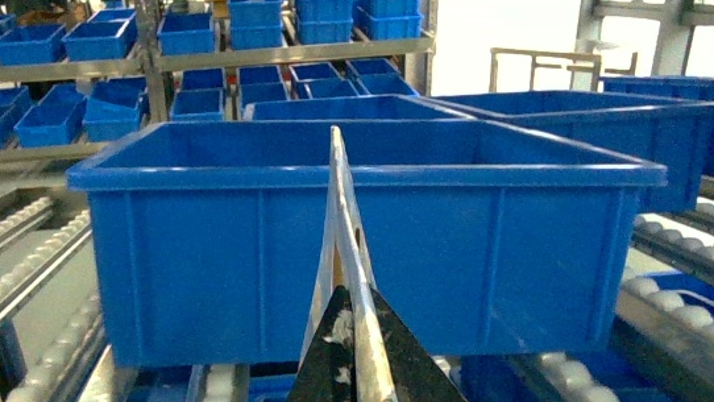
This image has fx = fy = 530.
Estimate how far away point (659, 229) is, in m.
0.789
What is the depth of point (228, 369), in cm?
47.3
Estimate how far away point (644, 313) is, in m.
0.542
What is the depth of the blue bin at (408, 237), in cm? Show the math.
Real span: about 43.3 cm
Opposite edges: (95, 246), (631, 231)
Span in the image = sqrt((631 - 95)^2 + (246 - 231)^2) = 536 px
Distance from the camera = focal length * real span / span in the image = 530 * 43.3 / 536 = 42.8 cm
